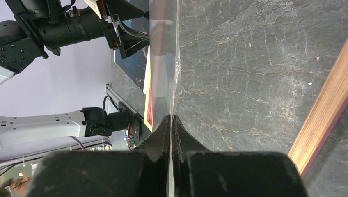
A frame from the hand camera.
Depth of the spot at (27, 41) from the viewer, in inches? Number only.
11.6

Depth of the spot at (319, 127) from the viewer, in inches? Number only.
6.4

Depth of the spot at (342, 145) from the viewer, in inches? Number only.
6.1

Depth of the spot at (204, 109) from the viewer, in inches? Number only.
11.7

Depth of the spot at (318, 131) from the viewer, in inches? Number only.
6.5

